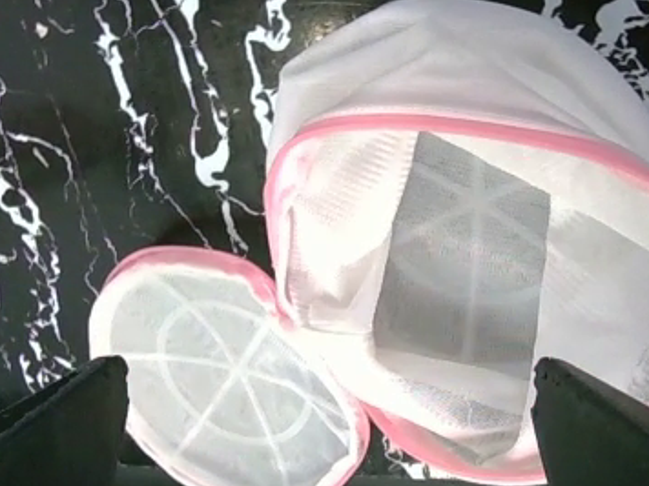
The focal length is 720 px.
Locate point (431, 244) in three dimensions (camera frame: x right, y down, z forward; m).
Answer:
(0.046, 0.001, 0.306)

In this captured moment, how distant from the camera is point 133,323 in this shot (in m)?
0.368

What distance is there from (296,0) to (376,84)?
0.084 metres

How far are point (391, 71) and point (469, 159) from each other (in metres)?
0.073

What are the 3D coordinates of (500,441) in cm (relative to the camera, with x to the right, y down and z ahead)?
(6.5, 7.4, 25.9)

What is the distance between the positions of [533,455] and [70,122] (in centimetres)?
25.9

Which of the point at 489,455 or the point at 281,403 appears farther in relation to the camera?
the point at 281,403

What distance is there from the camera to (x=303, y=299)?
0.932 feet

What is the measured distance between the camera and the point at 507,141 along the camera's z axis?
20.0 cm

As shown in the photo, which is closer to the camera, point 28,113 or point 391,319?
point 391,319

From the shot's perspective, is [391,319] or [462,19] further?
[391,319]

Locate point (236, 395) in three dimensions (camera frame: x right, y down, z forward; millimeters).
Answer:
(-48, 83, 381)

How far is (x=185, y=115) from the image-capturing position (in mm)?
325

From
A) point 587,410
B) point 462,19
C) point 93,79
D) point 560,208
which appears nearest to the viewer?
point 587,410

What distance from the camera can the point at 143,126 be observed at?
0.336 m

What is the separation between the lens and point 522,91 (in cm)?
20.6

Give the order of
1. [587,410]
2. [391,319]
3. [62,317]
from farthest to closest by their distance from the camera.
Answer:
1. [62,317]
2. [391,319]
3. [587,410]

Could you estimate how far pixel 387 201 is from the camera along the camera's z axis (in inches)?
9.93

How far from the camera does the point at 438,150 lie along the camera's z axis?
28.5 cm

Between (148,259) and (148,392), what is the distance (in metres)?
0.095

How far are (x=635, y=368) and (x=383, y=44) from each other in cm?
13.4

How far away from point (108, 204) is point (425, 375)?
188 mm

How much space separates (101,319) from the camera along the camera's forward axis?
36.8cm
